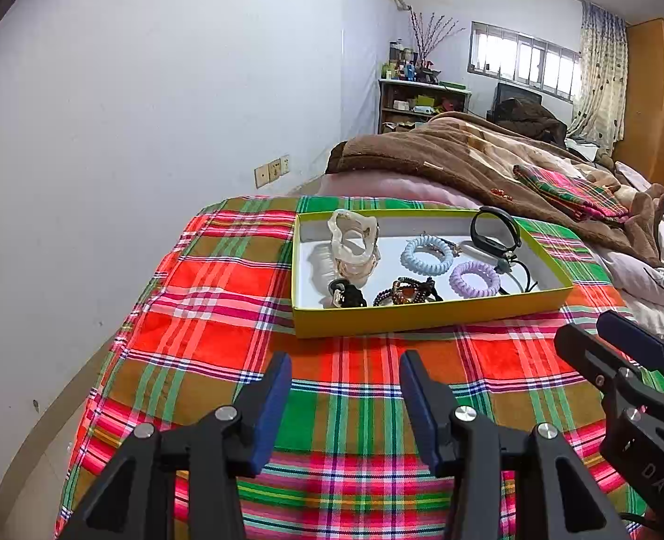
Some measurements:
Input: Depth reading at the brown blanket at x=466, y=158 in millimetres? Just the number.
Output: 635
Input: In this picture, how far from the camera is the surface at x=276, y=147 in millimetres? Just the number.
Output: 1238
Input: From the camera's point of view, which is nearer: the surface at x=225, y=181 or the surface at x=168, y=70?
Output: surface at x=168, y=70
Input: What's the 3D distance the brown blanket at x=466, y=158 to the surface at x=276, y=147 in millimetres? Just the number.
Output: 891
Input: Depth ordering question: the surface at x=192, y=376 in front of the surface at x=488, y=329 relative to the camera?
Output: yes
